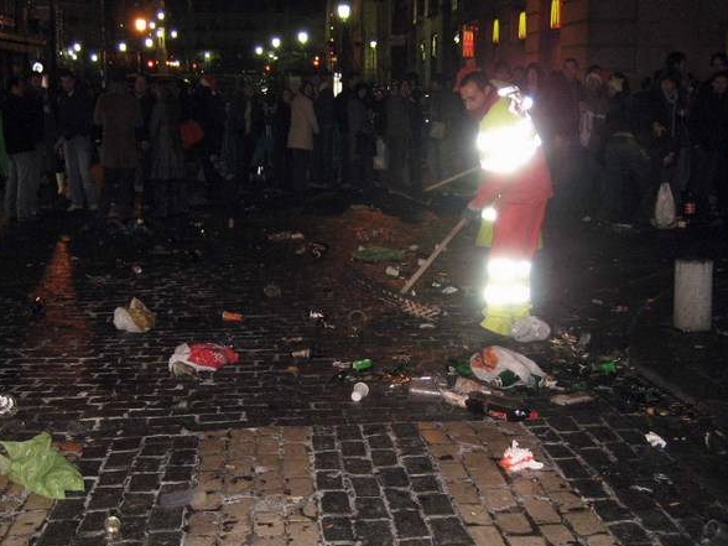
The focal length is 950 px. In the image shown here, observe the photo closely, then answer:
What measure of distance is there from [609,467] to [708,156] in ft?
30.1

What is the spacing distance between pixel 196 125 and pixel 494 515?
39.1 feet

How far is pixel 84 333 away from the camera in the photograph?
757 cm

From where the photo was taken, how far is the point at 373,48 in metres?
56.6

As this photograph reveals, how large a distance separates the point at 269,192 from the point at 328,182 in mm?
1884

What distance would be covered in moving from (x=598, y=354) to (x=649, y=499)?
248cm

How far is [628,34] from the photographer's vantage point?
58.7 ft

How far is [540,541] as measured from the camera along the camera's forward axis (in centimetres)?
408

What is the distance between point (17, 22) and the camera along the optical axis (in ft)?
117

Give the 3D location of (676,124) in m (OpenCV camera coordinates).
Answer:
(4.14, -1.97, 12.48)

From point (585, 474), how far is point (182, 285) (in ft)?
18.1

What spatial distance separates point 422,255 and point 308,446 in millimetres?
5787

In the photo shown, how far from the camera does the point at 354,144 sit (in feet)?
60.4

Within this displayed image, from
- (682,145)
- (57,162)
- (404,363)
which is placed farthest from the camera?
(57,162)

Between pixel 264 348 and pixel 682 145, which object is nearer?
pixel 264 348

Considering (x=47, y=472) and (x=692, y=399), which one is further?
(x=692, y=399)

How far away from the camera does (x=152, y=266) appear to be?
33.7 feet

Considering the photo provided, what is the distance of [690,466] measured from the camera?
16.0 feet

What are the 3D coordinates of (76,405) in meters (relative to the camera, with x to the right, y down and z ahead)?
(-1.76, 0.81, 5.85)

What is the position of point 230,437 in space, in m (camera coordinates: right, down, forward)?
(-0.74, 0.91, 5.29)

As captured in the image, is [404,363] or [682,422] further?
[404,363]

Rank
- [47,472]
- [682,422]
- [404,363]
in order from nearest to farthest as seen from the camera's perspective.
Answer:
[47,472]
[682,422]
[404,363]

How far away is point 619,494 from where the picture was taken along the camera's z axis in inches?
179
